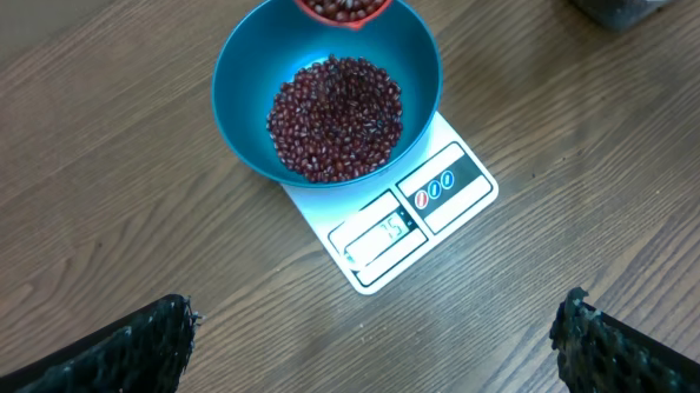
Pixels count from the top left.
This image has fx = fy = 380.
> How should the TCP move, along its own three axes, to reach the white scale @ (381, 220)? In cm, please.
0.2 cm to the right, 10.2 cm down and 21.0 cm forward
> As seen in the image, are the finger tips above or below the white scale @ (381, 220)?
below
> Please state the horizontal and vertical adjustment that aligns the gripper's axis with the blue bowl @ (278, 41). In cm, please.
8.5 cm to the left and 3.7 cm up
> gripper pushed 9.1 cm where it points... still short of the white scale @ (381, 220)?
yes
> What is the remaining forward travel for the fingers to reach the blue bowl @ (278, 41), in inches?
10.7 in
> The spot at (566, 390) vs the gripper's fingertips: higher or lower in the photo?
lower
